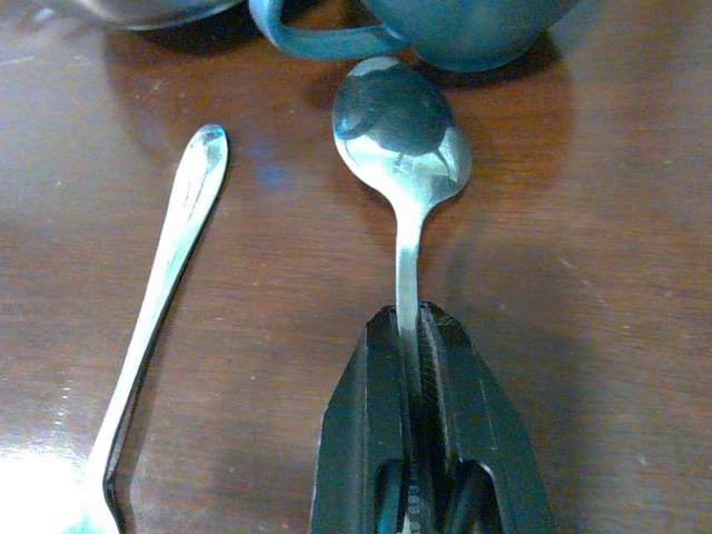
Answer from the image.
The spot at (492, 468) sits 6.6 centimeters from the camera.
